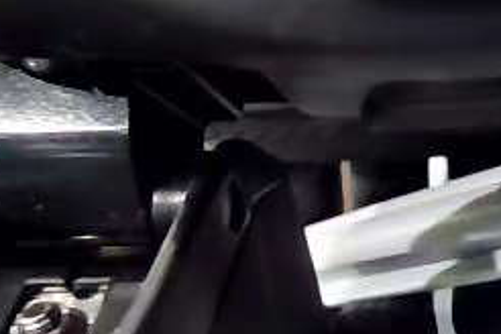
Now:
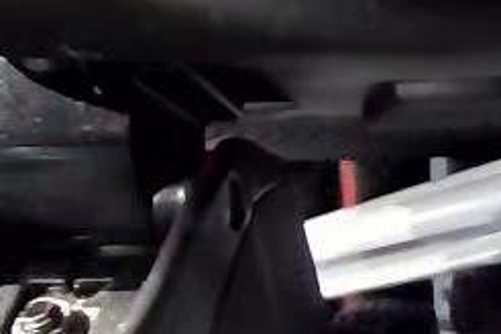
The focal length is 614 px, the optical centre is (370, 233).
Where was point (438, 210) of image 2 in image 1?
moved
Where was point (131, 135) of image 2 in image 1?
on the gripper
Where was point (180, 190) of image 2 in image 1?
on the gripper
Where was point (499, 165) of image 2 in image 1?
moved
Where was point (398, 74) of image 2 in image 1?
on the gripper
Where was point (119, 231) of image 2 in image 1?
on the gripper
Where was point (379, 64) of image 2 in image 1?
on the gripper
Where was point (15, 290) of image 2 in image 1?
on the gripper
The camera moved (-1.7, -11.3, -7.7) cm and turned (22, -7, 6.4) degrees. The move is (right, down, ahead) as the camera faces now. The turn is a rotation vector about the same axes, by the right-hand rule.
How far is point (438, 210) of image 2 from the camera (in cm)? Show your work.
Match in image 1: it moved, so can't triangulate
Estimated depth ≈ 9.4 cm
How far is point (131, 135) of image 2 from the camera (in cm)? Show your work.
Match in image 1: it moves with the camera, so can't triangulate
Estimated depth ≈ 6.0 cm
